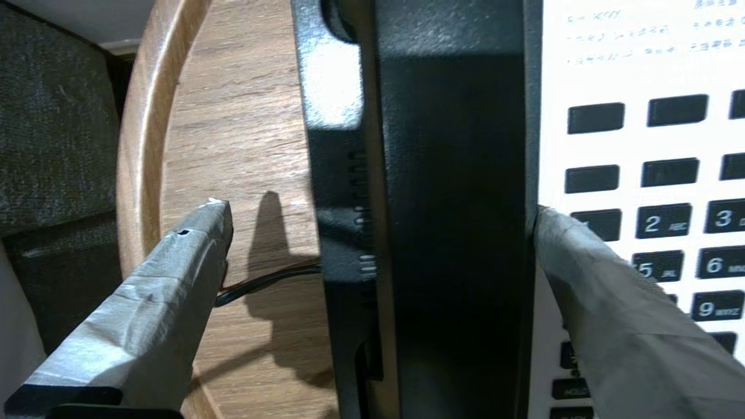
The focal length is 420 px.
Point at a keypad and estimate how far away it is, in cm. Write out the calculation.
Location: (664, 219)
Edge pixels: (637, 222), (690, 219)
Size in the image = sqrt((690 - 637)**2 + (222 - 219)**2) = 53 px
Real size ~ 1.7 cm
Distance = focal length * real size / size in the image = 420 * 1.7 / 53 = 13.5 cm
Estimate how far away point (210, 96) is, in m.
0.18
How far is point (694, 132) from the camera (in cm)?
13.8
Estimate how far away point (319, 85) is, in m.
0.13
